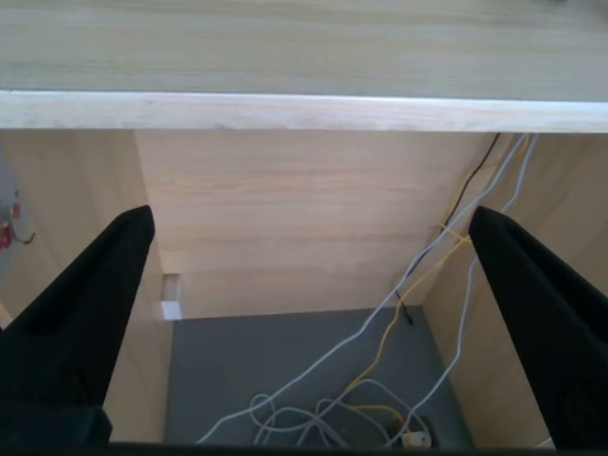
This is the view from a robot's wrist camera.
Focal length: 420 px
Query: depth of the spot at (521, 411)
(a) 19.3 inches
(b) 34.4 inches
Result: b
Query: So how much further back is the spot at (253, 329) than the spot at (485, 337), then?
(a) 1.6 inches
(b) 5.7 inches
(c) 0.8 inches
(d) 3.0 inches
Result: b
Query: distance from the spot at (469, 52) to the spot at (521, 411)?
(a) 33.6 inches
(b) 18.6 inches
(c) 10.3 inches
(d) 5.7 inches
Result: a
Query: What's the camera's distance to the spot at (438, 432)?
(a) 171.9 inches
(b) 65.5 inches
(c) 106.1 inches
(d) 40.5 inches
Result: d
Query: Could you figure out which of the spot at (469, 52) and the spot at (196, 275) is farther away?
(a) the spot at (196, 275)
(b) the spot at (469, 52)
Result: a
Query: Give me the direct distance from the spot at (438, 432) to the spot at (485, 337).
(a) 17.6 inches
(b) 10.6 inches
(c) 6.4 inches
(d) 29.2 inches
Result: b
